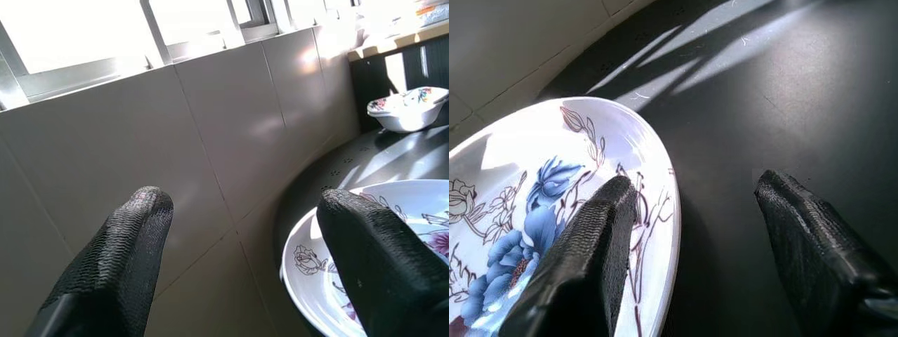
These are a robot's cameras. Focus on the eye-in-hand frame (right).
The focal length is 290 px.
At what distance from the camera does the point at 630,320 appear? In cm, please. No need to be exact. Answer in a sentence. I'd say 10 cm.
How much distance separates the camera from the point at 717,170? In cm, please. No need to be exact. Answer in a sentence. It's roughly 15 cm from the lens.
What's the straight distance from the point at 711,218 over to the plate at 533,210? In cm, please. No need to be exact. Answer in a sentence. That's roughly 11 cm.
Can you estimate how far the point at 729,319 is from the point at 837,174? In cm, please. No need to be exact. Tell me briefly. approx 8 cm
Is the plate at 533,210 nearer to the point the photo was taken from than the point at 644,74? Yes
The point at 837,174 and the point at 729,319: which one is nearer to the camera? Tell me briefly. The point at 729,319, it seems.
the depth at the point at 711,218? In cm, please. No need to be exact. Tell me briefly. Maybe 13 cm.
